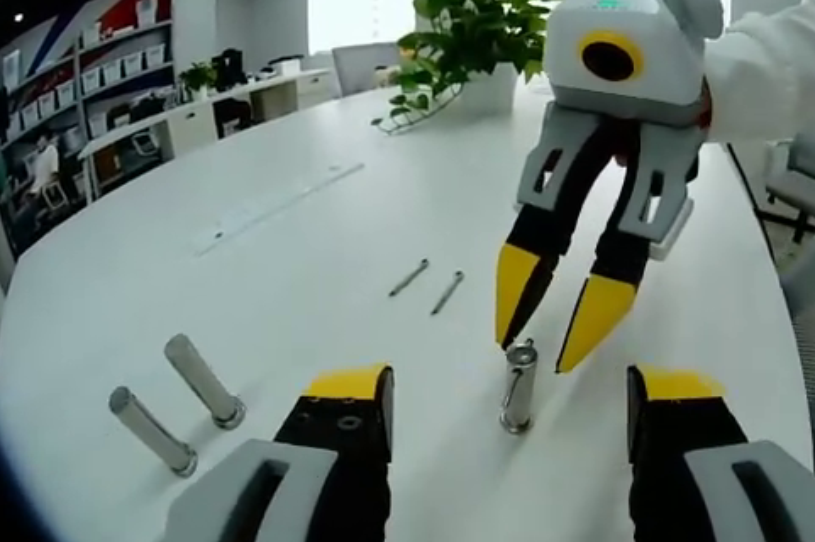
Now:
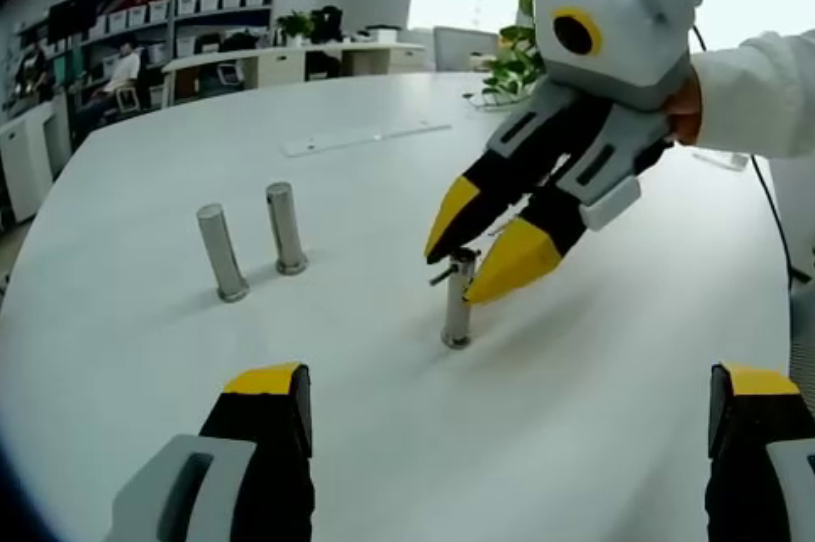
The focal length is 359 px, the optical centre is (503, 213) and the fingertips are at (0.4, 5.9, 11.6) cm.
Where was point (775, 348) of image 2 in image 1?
[783, 348]
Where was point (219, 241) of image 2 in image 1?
[141, 423]
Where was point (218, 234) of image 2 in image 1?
[137, 418]
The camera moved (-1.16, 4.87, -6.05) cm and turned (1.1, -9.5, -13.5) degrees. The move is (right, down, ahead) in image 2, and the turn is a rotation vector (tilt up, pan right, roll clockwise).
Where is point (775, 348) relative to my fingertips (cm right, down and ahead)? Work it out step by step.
In image 1: (783, 348)
Lens distortion: too large to triangulate
Estimated depth ~ 22.5 cm
Right of the camera ~ 23.1 cm
Down from the camera ~ 11.5 cm
Offset = (right, down, depth) - fingertips = (23.1, 11.5, 22.5) - (0.4, 5.9, 11.6) = (22.7, 5.6, 10.9) cm
Would closing now pinch that exact spot? no
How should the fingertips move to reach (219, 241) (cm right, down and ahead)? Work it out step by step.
In image 1: (141, 423)
Lens distortion: too large to triangulate
Estimated depth ~ 17.3 cm
Right of the camera ~ -17.9 cm
Down from the camera ~ 1.8 cm
Offset = (right, down, depth) - fingertips = (-17.9, 1.8, 17.3) - (0.4, 5.9, 11.6) = (-18.3, -4.1, 5.7) cm
Would closing now pinch that exact spot? no
